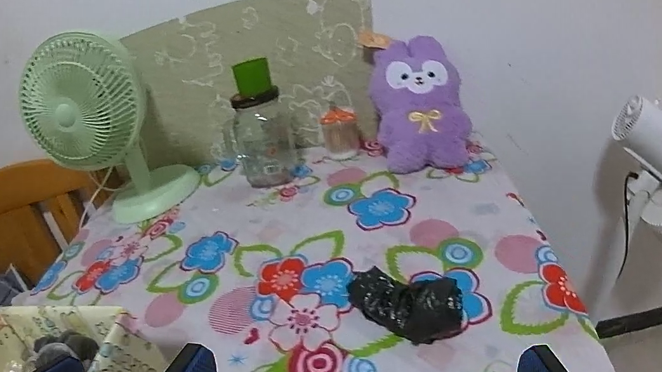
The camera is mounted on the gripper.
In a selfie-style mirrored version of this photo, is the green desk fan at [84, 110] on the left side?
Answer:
no
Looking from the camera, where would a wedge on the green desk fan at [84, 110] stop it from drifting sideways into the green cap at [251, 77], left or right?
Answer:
right
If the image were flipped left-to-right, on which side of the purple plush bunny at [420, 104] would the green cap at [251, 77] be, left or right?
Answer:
right
